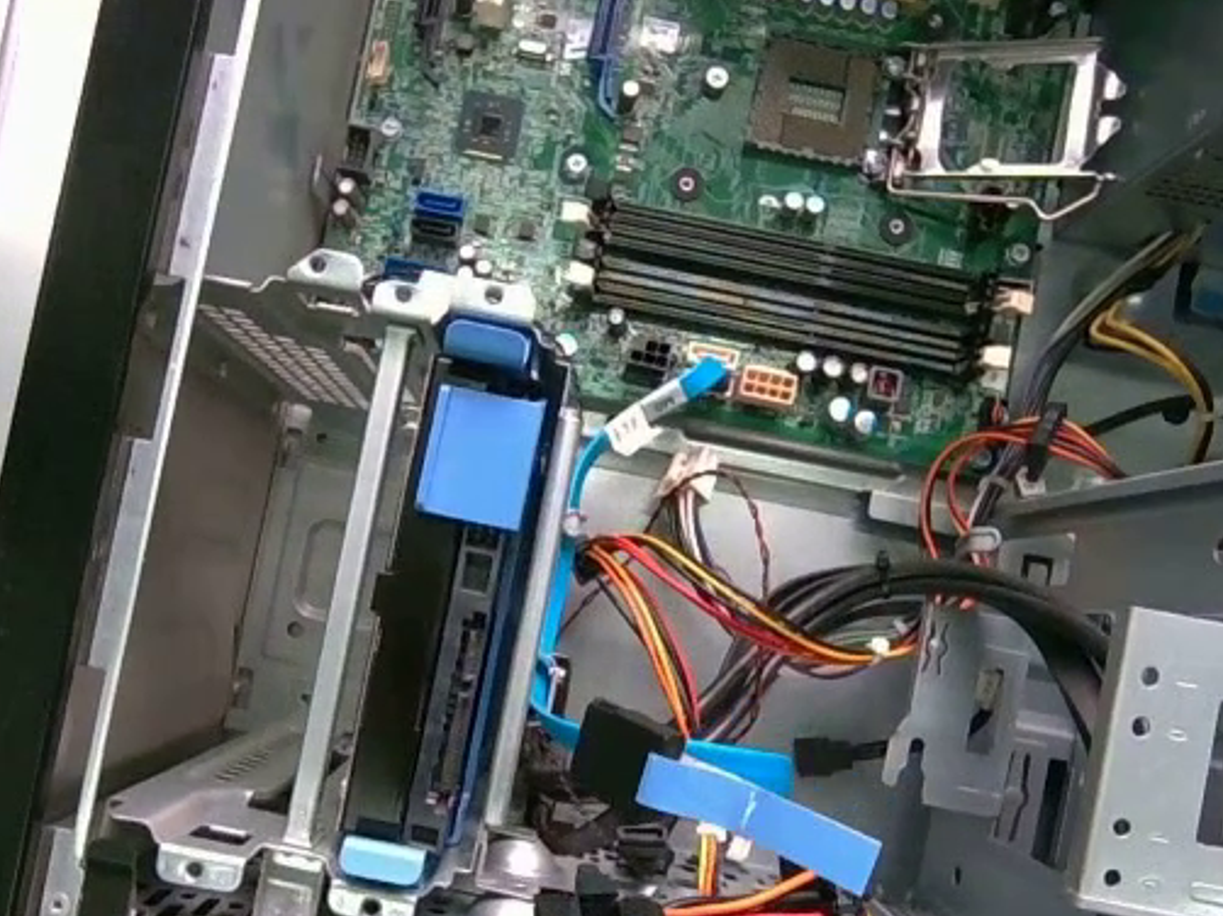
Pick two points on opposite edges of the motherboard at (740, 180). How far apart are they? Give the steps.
True size ≈ 24.2 cm
Edges: (355, 116), (1040, 230)
Apparent size = √((1040 - 355)² + (230 - 116)²) = 694 px
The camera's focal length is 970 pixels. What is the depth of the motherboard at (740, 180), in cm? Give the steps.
Distance from the camera = focal length × true size / apparent size = 970 × 24.2 / 694 = 33.8 cm
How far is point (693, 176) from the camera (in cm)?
33.4
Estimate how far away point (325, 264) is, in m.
0.193
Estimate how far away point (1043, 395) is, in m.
0.324
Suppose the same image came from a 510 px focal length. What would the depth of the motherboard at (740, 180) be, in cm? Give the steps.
Distance from the camera = focal length × true size / apparent size = 510 × 24.2 / 694 = 17.8 cm
